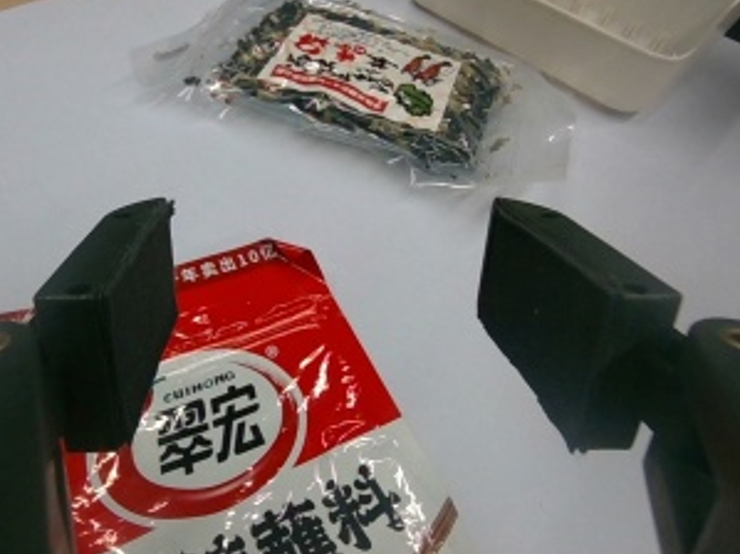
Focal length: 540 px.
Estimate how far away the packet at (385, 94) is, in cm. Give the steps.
Actual size: about 27.1 cm
Opposite edges: (198, 25), (564, 160)
Size in pixels = sqrt((564 - 198)^2 + (160 - 25)^2) = 390 px
Distance = focal length * actual size / size in pixels = 540 * 27.1 / 390 = 37.5 cm
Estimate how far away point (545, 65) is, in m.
0.405
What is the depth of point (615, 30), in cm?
46.6
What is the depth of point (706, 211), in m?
0.342
